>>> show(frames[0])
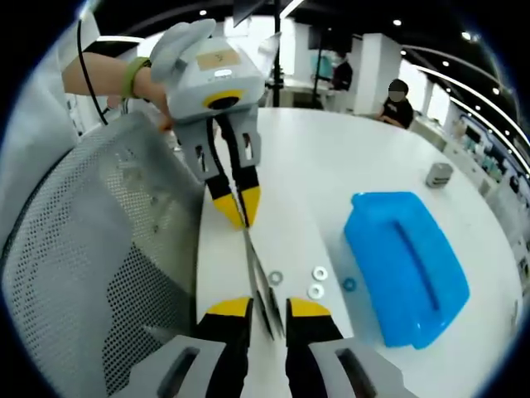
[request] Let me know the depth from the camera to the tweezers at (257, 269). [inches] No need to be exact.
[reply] 7 in
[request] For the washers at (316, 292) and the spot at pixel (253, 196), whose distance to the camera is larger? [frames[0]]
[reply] the spot at pixel (253, 196)
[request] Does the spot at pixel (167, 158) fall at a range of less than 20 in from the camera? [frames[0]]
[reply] yes
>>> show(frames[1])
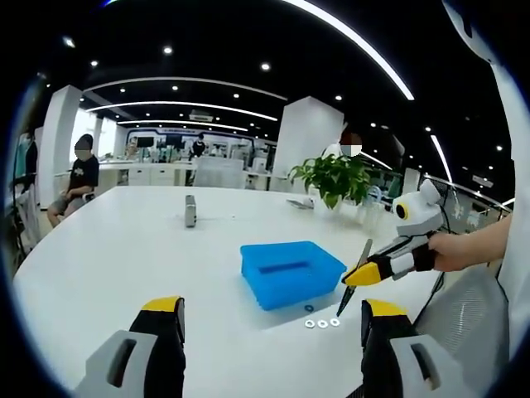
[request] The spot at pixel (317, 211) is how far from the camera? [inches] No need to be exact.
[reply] 35 in
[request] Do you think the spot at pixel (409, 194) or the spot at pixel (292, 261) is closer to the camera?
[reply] the spot at pixel (409, 194)
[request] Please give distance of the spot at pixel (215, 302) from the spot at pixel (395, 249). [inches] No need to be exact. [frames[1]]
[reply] 11 in
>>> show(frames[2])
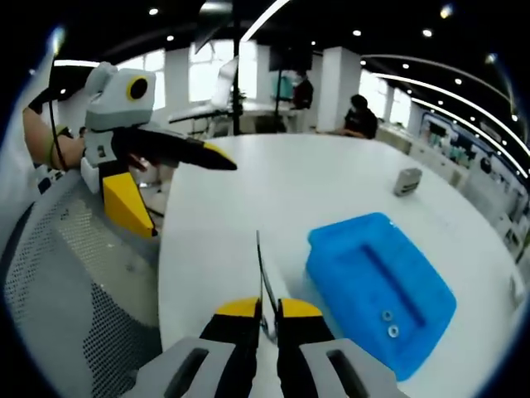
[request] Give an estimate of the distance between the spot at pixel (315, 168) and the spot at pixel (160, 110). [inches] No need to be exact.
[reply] 164 in
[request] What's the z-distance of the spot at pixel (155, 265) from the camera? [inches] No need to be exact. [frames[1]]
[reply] 11 in
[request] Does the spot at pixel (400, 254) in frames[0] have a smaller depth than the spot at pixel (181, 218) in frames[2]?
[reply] yes
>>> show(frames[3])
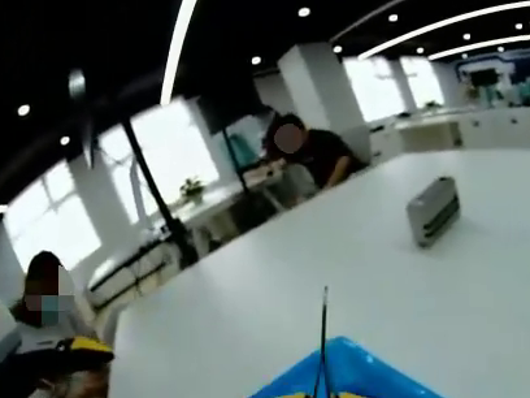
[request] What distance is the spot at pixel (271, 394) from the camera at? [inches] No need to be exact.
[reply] 6 in
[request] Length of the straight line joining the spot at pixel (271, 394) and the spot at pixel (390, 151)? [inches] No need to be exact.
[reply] 120 in
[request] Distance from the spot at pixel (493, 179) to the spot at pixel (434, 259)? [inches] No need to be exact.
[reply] 14 in
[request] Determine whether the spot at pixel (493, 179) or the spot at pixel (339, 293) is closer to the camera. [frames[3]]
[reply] the spot at pixel (339, 293)
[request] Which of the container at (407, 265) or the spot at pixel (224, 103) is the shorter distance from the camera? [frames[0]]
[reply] the spot at pixel (224, 103)
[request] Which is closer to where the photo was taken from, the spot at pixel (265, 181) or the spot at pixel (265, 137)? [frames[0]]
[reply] the spot at pixel (265, 181)
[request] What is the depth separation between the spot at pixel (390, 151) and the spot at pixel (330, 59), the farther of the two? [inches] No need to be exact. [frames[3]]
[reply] 34 in
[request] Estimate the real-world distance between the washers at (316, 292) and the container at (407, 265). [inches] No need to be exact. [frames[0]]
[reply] 5 in
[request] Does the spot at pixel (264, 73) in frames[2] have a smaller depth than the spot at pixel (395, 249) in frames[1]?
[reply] no
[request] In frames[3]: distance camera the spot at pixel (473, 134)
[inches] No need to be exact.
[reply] 75 in
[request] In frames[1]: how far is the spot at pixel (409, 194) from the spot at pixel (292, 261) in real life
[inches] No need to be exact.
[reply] 11 in
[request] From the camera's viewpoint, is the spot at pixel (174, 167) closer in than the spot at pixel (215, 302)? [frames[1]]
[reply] no
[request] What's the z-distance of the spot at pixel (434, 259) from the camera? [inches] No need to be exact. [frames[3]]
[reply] 12 in
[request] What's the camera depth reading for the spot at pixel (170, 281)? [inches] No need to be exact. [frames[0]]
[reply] 6 in
